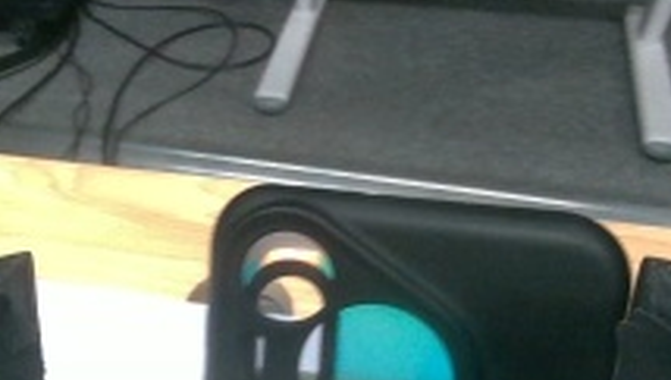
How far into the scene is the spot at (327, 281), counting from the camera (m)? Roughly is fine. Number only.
0.13
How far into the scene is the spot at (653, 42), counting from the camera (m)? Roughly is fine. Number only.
1.56
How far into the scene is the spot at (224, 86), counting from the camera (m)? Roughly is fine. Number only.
1.49
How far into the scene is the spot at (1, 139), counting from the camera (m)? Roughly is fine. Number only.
1.34
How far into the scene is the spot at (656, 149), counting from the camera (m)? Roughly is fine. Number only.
1.35
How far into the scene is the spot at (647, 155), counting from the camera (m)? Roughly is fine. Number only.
1.37
